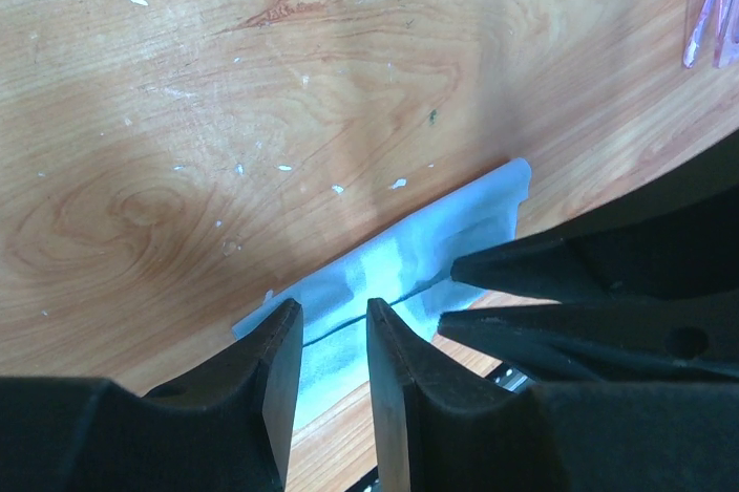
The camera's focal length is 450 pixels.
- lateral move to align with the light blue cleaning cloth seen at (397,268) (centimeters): right: 2.5
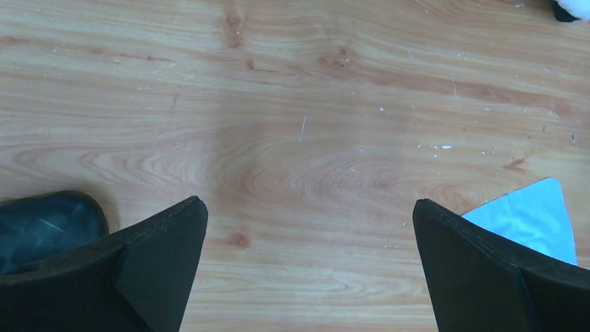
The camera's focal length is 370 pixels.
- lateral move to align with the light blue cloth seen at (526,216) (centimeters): right: 20.6
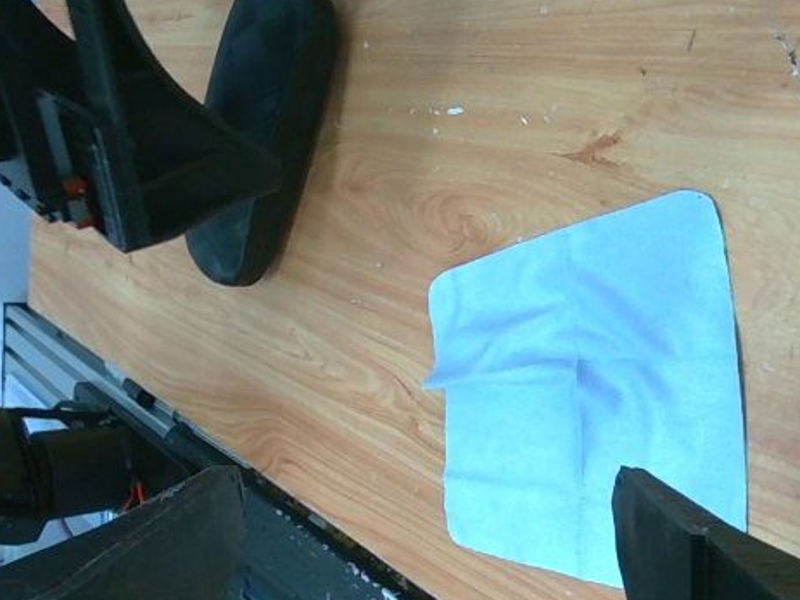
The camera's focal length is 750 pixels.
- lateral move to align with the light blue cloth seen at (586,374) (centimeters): right: 5.4
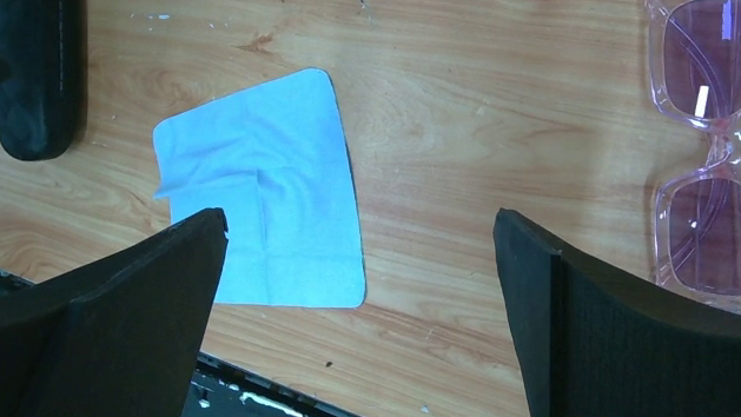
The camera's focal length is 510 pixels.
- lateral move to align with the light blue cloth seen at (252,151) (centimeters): left: 7.1
